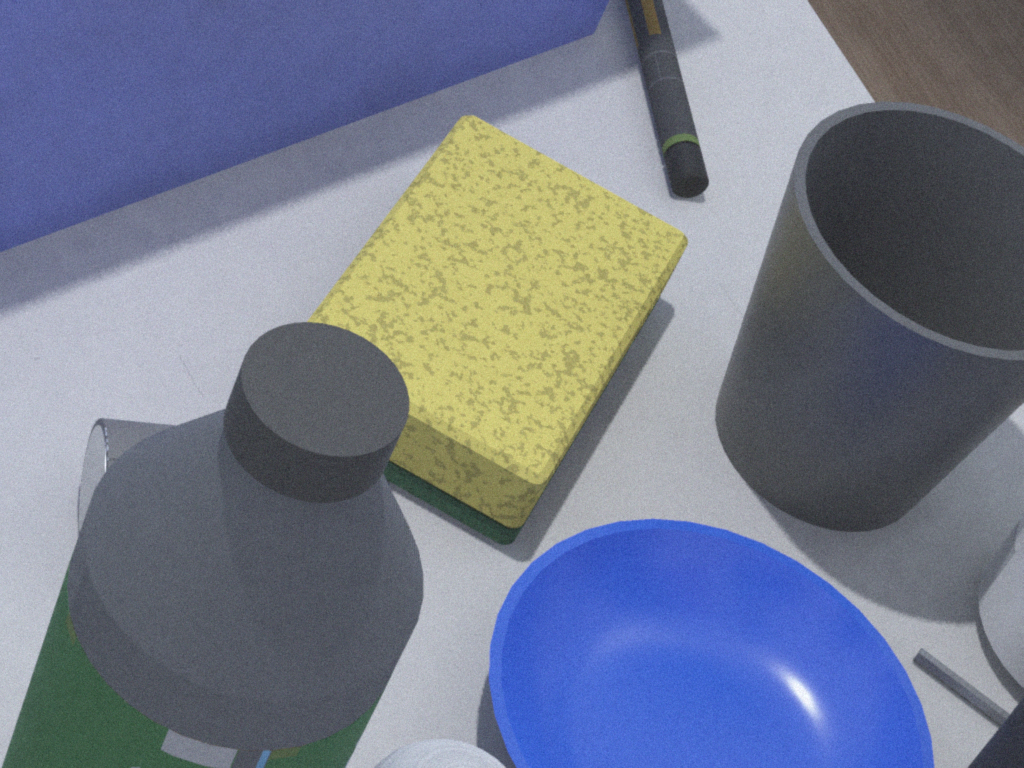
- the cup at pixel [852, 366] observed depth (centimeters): 65.2
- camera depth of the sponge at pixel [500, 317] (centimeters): 67.7
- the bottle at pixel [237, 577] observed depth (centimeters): 46.8
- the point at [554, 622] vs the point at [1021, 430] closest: point at [554, 622]
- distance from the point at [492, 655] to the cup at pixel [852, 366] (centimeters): 11.6
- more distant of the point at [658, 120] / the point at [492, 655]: point at [658, 120]
